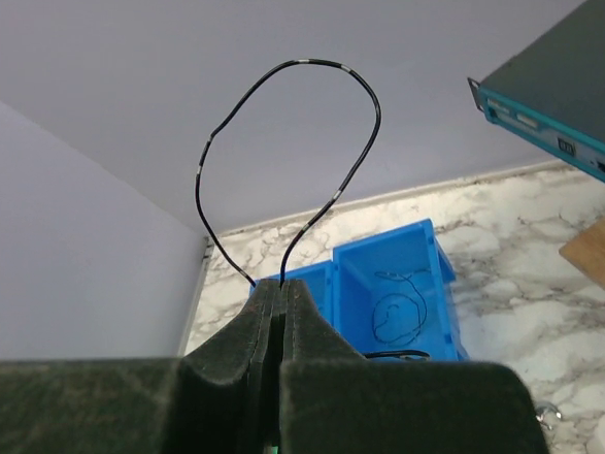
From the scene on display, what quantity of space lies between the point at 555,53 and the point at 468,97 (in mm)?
225

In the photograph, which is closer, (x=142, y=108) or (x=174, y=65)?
(x=174, y=65)

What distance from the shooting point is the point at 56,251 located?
28.19 inches

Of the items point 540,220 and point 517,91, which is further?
point 540,220

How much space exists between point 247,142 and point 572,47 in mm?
496

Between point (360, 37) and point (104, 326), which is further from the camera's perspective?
point (104, 326)

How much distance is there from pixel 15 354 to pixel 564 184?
888 mm

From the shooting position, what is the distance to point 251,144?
2.359ft

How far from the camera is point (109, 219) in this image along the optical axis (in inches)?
32.22

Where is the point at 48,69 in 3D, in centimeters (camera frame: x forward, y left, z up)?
(63.7, 40.2, 24.9)

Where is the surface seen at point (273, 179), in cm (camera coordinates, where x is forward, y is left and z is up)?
(79.2, 5.6, 9.3)

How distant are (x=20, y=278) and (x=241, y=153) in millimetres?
427

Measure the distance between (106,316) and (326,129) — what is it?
0.544 meters

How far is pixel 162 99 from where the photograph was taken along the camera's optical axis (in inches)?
25.97

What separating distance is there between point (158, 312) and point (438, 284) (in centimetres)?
62.3

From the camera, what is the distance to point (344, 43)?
21.04 inches

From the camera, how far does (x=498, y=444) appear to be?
29 mm

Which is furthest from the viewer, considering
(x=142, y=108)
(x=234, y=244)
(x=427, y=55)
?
(x=234, y=244)

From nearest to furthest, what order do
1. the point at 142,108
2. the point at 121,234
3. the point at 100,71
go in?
the point at 100,71 < the point at 142,108 < the point at 121,234

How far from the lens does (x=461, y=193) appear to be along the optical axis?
26.82 inches

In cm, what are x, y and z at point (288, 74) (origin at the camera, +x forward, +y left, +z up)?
(58.8, 2.1, 22.0)

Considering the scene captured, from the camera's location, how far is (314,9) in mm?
504

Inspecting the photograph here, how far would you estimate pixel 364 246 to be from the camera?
0.592m
